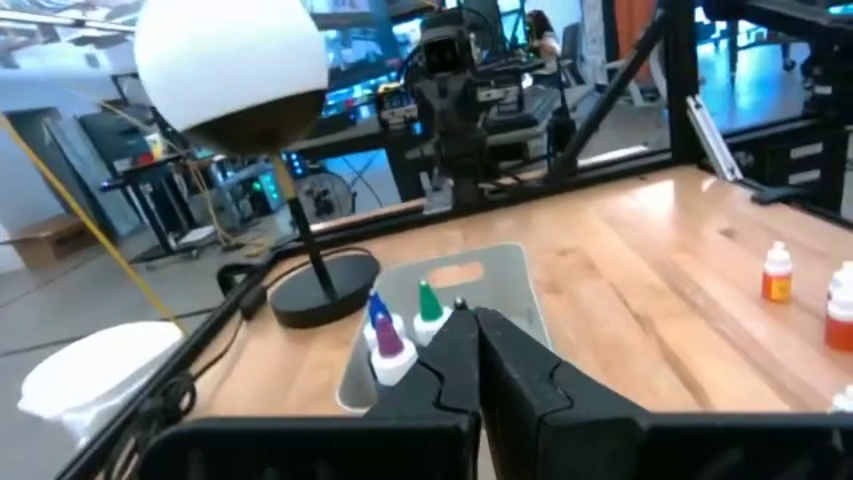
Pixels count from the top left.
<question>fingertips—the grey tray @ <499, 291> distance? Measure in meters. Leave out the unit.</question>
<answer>0.315</answer>
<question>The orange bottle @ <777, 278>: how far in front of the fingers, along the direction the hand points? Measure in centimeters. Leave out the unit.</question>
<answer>22.2</answer>
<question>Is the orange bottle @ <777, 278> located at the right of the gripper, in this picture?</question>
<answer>yes</answer>
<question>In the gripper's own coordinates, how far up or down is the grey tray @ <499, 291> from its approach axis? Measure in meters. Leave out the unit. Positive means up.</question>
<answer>-0.130</answer>
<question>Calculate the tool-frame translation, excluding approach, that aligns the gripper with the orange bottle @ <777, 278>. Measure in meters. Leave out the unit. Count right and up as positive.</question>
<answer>(0.273, -0.089)</answer>
